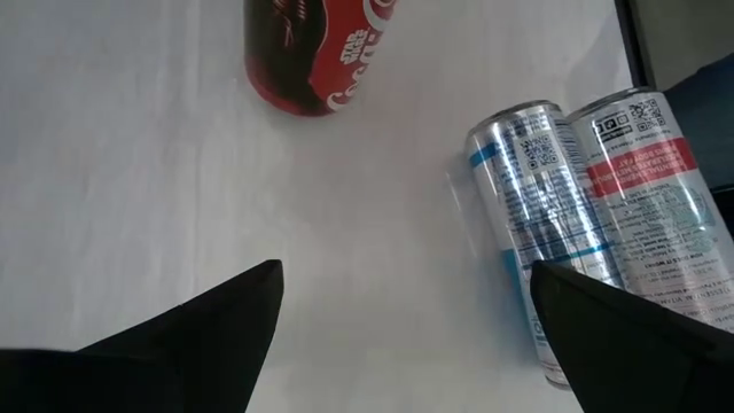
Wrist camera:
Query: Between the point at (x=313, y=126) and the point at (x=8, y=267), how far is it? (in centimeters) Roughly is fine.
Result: 17 centimeters.
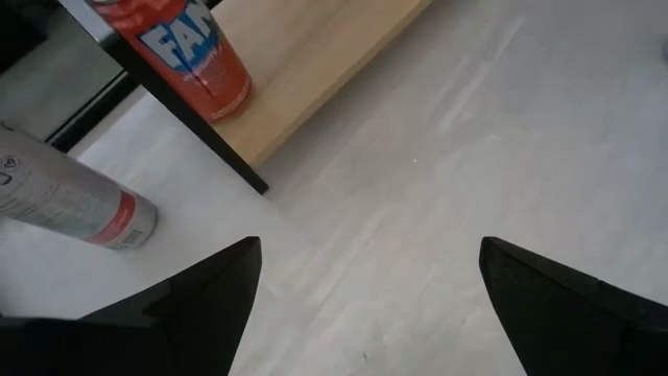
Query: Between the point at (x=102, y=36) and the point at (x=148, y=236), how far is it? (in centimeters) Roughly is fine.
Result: 21 centimeters.
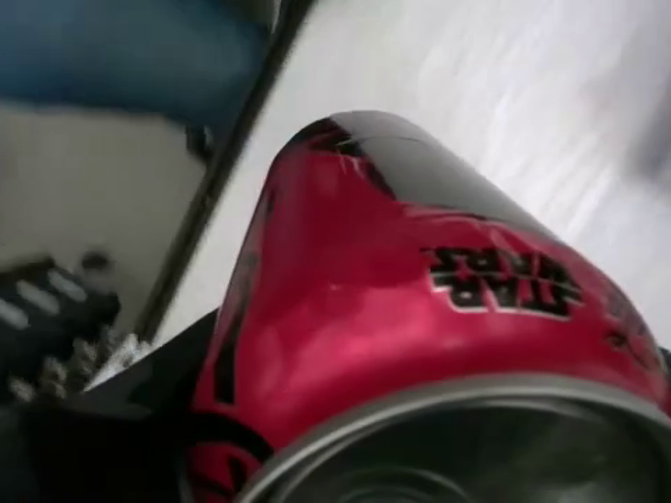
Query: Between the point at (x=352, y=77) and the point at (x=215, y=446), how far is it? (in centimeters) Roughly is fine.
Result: 29 centimeters.
